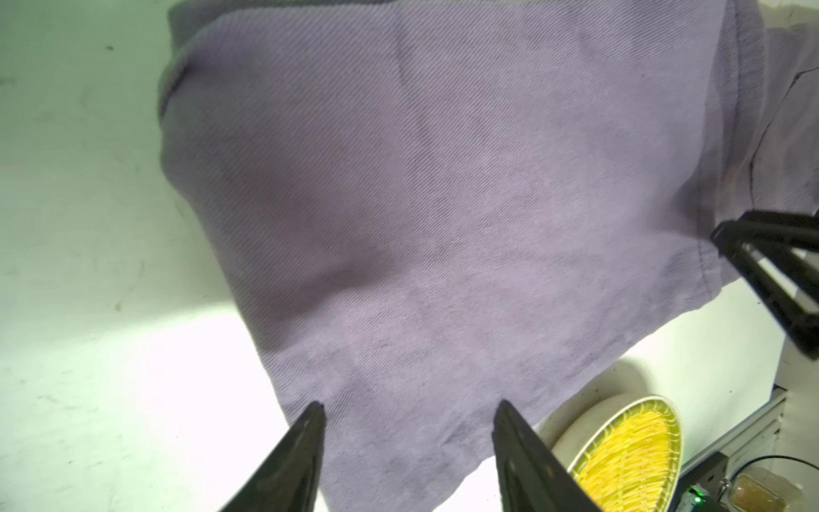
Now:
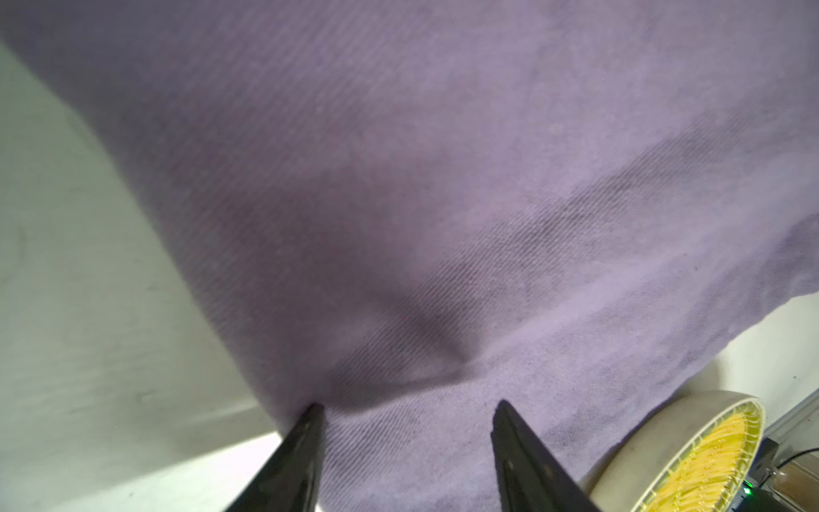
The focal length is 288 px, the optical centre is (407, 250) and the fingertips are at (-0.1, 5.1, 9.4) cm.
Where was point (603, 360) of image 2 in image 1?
[517, 356]
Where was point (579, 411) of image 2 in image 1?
[501, 396]
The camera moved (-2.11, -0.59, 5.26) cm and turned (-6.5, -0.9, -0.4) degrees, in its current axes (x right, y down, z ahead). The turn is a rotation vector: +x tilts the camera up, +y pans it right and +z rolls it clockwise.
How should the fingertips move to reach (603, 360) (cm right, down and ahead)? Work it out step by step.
Match in image 1: (517, 356)
Lens distortion: small
With the camera's turn undone = (517, 356) rotated by (6.5, 0.9, 0.4) degrees = (518, 322)
Parallax in x = 518 - 603 = -85 px
Pixels from centre = 518 - 407 = 111 px
Depth = (focal length × move right - pixels from centre × move ahead) / parallax = (288 × (-2.11) - 111 × 5.26) / (-85) = (-607.68 - 583.86) / (-85) = -1191.54 / (-85) = 14.0 cm
Right of the camera ≈ 9.5 cm
Down from the camera ≈ 5.0 cm
From the fingertips = (right, down, depth) - fingertips = (9.5, 5.0, 14.0) - (-0.1, 5.1, 9.4) = (9.6, -0.1, 4.6) cm
Between the fingers? no
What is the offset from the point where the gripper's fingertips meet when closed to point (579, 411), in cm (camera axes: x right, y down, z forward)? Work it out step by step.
Match in image 1: (501, 396)
Lens distortion: small
With the camera's turn undone = (501, 396) rotated by (6.5, 0.9, 0.4) degrees = (500, 358)
Parallax in x = 500 - 579 = -79 px
Pixels from centre = 500 - 407 = 93 px
Depth = (focal length × move right - pixels from centre × move ahead) / parallax = (288 × (-2.11) - 93 × 5.26) / (-79) = (-607.68 - 489.18) / (-79) = -1096.86 / (-79) = 13.9 cm
Right of the camera ≈ 8.3 cm
Down from the camera ≈ 7.3 cm
From the fingertips = (right, down, depth) - fingertips = (8.3, 7.3, 13.9) - (-0.1, 5.1, 9.4) = (8.4, 2.2, 4.5) cm
Between the fingers? no
